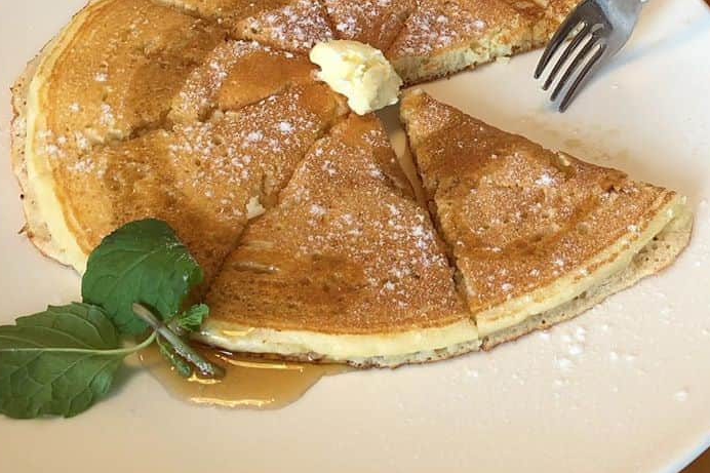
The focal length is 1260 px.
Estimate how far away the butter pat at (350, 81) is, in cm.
36.5
